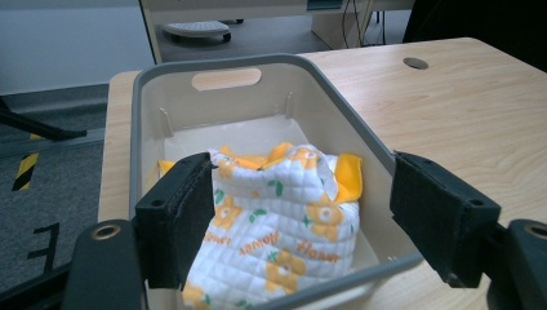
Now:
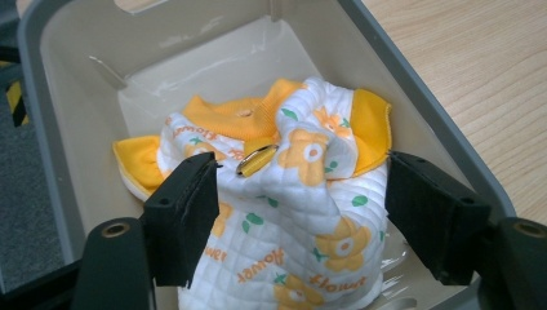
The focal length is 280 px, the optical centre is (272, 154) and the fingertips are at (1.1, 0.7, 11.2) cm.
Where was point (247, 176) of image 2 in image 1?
[265, 169]
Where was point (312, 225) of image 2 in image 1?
[306, 195]
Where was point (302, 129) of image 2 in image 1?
[305, 147]
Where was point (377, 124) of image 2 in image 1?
[352, 173]
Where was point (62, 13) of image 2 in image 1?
[159, 78]
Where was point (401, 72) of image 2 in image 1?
[367, 135]
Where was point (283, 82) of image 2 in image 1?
[289, 143]
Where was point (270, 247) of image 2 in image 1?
[269, 230]
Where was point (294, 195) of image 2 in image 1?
[296, 175]
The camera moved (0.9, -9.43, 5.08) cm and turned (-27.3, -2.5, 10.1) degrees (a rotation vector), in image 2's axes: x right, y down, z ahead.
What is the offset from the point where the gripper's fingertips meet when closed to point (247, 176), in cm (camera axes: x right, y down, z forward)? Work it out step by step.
Same point in image 1: (265, 169)
Lens distortion: small
Without the rotation = (265, 169) rotated by (27.3, 2.5, -10.1) degrees = (268, 29)
Parallax in y = 29 - 176 = -147 px
Pixels from centre = 29 - 154 = -125 px
Depth = (focal length * move down - pixels from centre * move ahead) / parallax = (280 * (-9.43) - (-125) * 5.08) / (-147) = (-2640.4 - (-635)) / (-147) = -2005.4 / (-147) = 13.6 cm
Right of the camera = (x - centre x) * depth / focal length = (247 - 272) * 13.6 / 280 = -1.2 cm
Down from the camera = (y - centre y) * depth / focal length = (176 - 154) * 13.6 / 280 = 1.1 cm
From the fingertips = (right, down, depth) - fingertips = (-1.2, 1.1, 13.6) - (1.1, 0.7, 11.2) = (-2.3, 0.4, 2.4) cm
Is that point where the fingertips would close? no
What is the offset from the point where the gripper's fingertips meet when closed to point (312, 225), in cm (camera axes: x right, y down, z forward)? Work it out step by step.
Same point in image 1: (306, 195)
Lens distortion: small
Without the rotation = (306, 195) rotated by (27.3, 2.5, -10.1) degrees = (315, 50)
Parallax in y = 50 - 225 = -175 px
Pixels from centre = 50 - 154 = -104 px
Depth = (focal length * move down - pixels from centre * move ahead) / parallax = (280 * (-9.43) - (-104) * 5.08) / (-175) = (-2640.4 - (-528.32)) / (-175) = -2112.08 / (-175) = 12.1 cm
Right of the camera = (x - centre x) * depth / focal length = (312 - 272) * 12.1 / 280 = 1.7 cm
Down from the camera = (y - centre y) * depth / focal length = (225 - 154) * 12.1 / 280 = 3.1 cm
From the fingertips = (right, down, depth) - fingertips = (1.7, 3.1, 12.1) - (1.1, 0.7, 11.2) = (0.6, 2.4, 0.9) cm
Is that point where the fingertips would close? no
